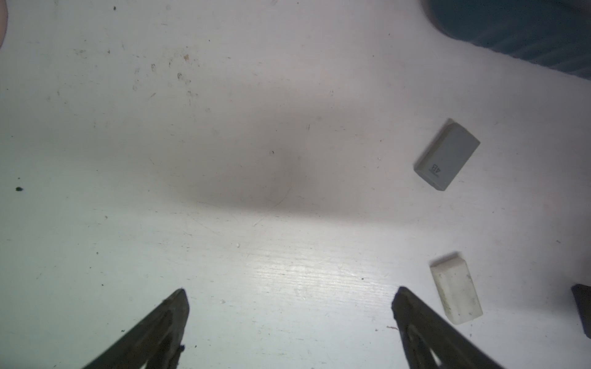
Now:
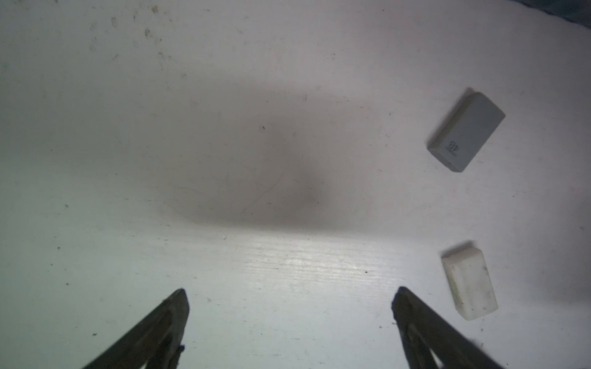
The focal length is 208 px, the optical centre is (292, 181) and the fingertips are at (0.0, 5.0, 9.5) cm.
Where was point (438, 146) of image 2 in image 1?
[422, 168]
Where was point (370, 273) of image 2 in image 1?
[366, 280]
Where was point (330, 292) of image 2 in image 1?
[330, 296]
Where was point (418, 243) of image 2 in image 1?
[408, 253]
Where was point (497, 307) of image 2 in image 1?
[482, 313]
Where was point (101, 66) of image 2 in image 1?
[141, 102]
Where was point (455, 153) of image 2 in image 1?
[437, 175]
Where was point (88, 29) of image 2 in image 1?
[132, 73]
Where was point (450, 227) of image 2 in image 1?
[436, 239]
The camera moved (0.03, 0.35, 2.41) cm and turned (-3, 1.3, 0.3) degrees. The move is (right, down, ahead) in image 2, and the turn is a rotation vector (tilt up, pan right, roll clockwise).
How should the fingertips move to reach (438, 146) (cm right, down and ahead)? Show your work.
Same point in image 1: (422, 168)
Lens distortion: small
Without the rotation = (422, 168) rotated by (3, -1.3, -0.3) degrees = (416, 157)
Disparity in x = 416 − 438 = -22 px
Pixels from centre = 416 − 292 = 124 px
Depth = (focal length × move right − pixels from centre × move ahead) / disparity = (208 × 0.03 − 124 × 2.41) / (-22) = (6.24 − 298.84) / (-22) = -292.6 / (-22) = 13.3 cm
Right of the camera ≈ 9.4 cm
Down from the camera ≈ -2.1 cm
Offset = (right, down, depth) − fingertips = (9.4, -2.1, 13.3) − (0.0, 5.0, 9.5) = (9.4, -7.1, 3.8) cm
Would the fingertips close on that exact spot? no
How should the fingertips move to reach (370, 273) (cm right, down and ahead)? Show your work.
Same point in image 1: (366, 280)
Lens distortion: small
Without the rotation = (366, 280) rotated by (3, -1.3, -0.3) degrees = (360, 266)
Disparity in x = 360 − 370 = -10 px
Pixels from centre = 360 − 292 = 68 px
Depth = (focal length × move right − pixels from centre × move ahead) / disparity = (208 × 0.03 − 68 × 2.41) / (-10) = (6.24 − 163.88) / (-10) = -157.64 / (-10) = 15.8 cm
Right of the camera ≈ 5.9 cm
Down from the camera ≈ 6.6 cm
Offset = (right, down, depth) − fingertips = (5.9, 6.6, 15.8) − (0.0, 5.0, 9.5) = (5.9, 1.6, 6.3) cm
Would the fingertips close on that exact spot? no
